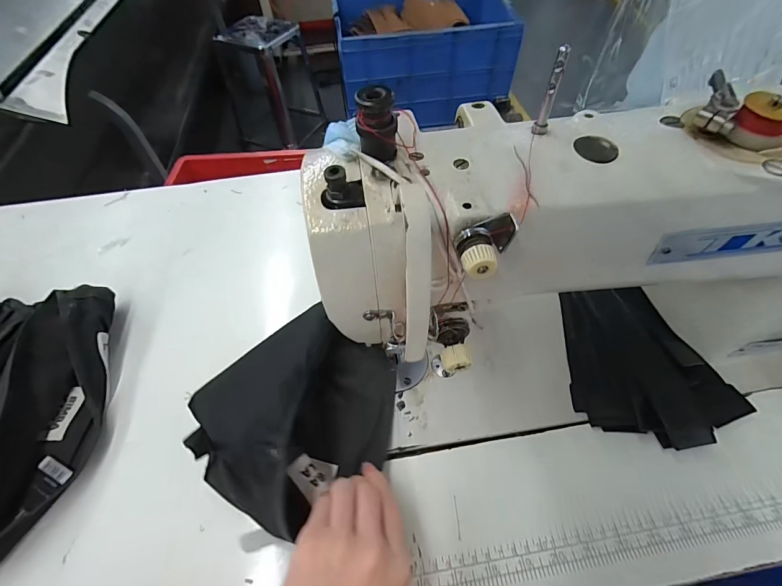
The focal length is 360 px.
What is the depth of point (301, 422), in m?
0.265
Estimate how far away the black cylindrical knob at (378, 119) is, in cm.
16.7
